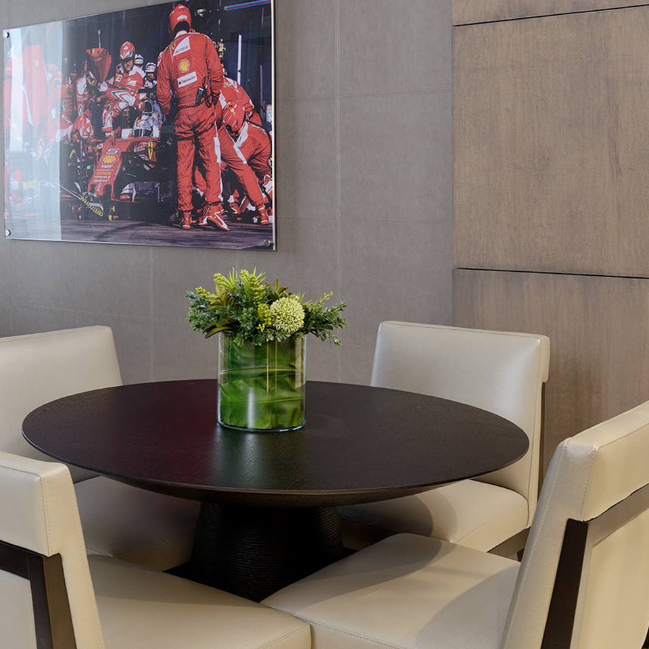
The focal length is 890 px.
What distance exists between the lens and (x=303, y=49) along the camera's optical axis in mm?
3782

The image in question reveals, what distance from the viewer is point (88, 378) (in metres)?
2.76

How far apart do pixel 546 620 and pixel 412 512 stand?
0.89 m

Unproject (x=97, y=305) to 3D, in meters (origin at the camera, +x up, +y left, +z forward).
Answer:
(0.10, 1.19, 4.68)

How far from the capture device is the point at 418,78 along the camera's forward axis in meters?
3.48

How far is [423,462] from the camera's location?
1.75 m

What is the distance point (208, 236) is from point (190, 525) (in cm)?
209

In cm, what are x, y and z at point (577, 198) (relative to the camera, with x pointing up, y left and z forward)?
(41, -83, 291)

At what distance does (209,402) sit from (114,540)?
42cm

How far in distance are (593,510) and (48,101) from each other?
4.16m

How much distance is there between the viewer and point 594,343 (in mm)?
2929

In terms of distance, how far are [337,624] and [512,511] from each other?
3.03 feet

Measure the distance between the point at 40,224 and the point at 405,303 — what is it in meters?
2.35

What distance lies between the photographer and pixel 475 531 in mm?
2282

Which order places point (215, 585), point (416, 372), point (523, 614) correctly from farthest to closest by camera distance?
point (416, 372) → point (215, 585) → point (523, 614)

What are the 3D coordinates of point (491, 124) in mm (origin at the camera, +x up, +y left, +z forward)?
(691, -577, 3073)

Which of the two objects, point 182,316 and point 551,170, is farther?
point 182,316

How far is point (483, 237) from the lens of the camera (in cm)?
313

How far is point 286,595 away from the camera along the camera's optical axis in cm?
176

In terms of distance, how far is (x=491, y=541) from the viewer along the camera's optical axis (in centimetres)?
235

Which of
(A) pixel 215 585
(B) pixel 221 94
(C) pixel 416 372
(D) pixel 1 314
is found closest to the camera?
(A) pixel 215 585

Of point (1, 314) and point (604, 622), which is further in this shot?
point (1, 314)

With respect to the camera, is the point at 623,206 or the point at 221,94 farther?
the point at 221,94
